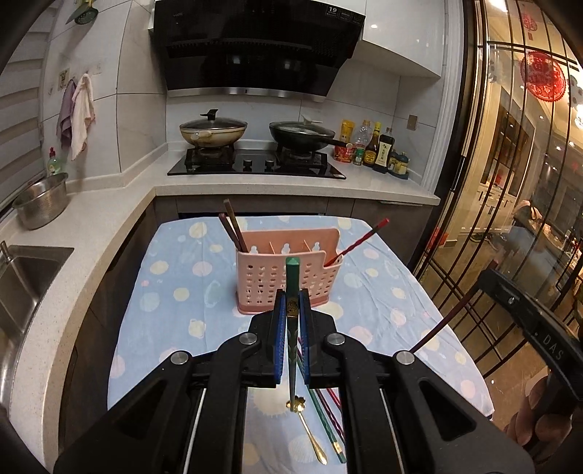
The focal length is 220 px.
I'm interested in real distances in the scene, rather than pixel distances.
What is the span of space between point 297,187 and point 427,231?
832 millimetres

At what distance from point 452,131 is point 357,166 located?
59.5cm

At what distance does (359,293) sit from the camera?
47.3 centimetres

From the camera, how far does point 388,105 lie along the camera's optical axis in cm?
122.9

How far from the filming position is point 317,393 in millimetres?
279

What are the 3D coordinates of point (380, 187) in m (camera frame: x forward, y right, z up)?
(0.945, 0.399, 0.223)

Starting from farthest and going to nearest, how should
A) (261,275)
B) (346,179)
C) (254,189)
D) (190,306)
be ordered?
(346,179) → (254,189) → (190,306) → (261,275)

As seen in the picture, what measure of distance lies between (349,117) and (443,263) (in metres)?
1.056

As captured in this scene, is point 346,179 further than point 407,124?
No

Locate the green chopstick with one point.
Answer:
(292,277)

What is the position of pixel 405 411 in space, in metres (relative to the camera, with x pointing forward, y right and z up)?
(0.040, 0.030, -0.047)

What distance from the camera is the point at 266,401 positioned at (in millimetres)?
259

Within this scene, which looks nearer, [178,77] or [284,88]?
[178,77]

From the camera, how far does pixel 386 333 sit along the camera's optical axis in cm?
38.6

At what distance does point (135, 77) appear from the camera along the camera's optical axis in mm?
543

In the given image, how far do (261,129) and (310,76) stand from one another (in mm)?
427

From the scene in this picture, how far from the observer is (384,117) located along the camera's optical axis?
1.274 m

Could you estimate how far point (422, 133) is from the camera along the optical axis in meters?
1.039
